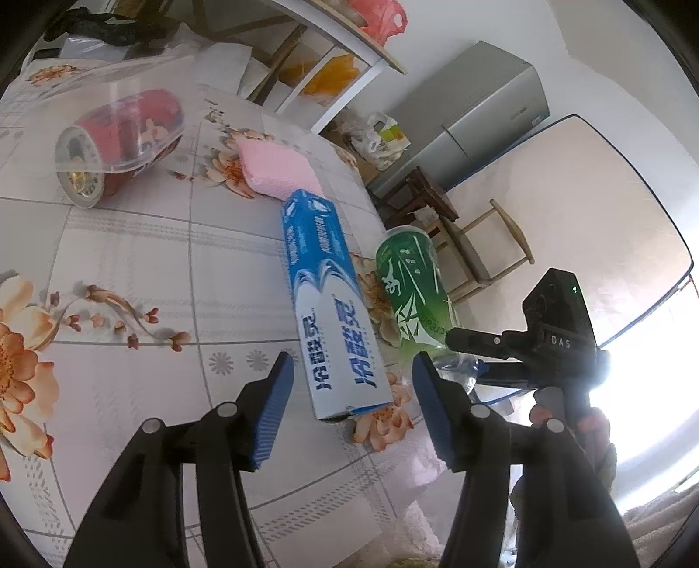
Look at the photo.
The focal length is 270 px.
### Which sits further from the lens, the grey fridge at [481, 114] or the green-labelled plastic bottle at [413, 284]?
Checking the green-labelled plastic bottle at [413, 284] against the grey fridge at [481, 114], the farther from the camera turns out to be the grey fridge.

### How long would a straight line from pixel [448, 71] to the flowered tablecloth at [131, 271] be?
The distance from pixel [448, 71] to the flowered tablecloth at [131, 271] is 2.345 m.

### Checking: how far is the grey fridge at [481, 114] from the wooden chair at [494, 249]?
Taking depth into account, the grey fridge at [481, 114] and the wooden chair at [494, 249] are 0.944 m apart.

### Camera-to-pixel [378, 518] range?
The distance between the lens and pixel [378, 518] is 0.145 m.

